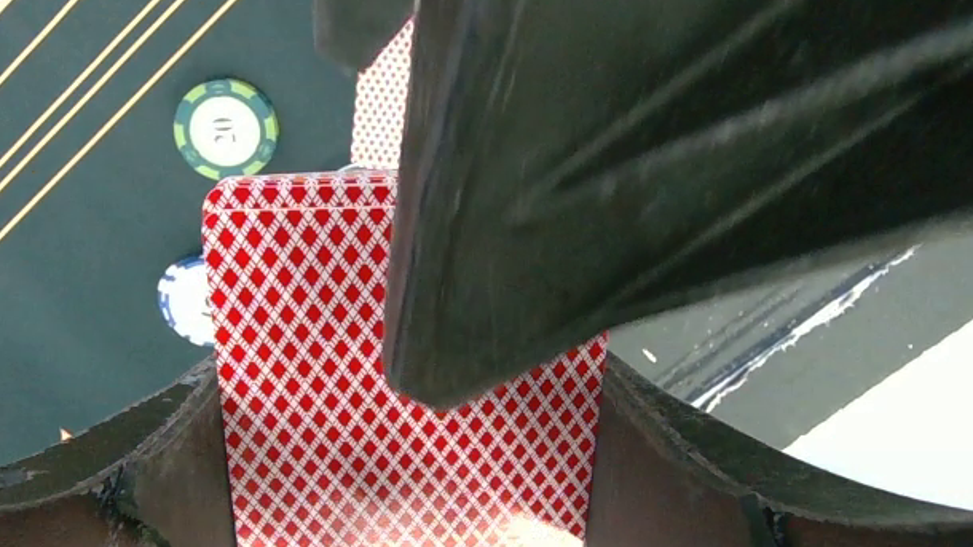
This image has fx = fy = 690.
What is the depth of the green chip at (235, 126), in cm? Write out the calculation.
True size ≈ 4.1 cm
Edge pixels: (174, 136), (276, 120)
Apparent size = sqrt((276 - 174)^2 + (136 - 120)^2) = 103 px
Distance from the camera = focal length * true size / apparent size = 690 * 4.1 / 103 = 27.5 cm
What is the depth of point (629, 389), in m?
0.111
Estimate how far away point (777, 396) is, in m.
0.336
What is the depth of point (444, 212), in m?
0.066
